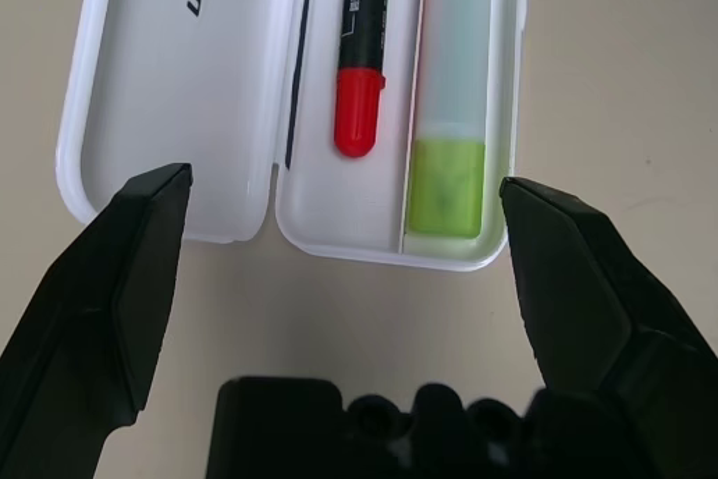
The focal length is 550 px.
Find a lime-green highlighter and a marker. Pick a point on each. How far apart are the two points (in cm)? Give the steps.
Lime-green highlighter: pixel (445, 181), depth ≈ 19.9 cm
Marker: pixel (359, 70), depth ≈ 21.1 cm
Gap across the image ≈ 5.2 cm
Depth gap = 21.1 − 19.9 = 1.2 cm
Distance = √(gap across the image² + depth gap²) = √(5.2² + 1.2²) = 5.3 cm
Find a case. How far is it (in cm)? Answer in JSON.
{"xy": [205, 66], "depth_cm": 18.9}
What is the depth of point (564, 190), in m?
0.201
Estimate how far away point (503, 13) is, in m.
0.216
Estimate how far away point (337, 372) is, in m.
0.201
